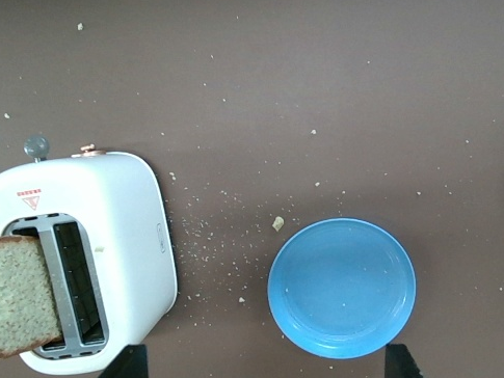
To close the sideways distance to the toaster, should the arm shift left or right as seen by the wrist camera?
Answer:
Left.
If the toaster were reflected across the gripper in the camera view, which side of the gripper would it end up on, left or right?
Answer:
Right.
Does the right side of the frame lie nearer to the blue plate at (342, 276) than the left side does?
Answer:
Yes.
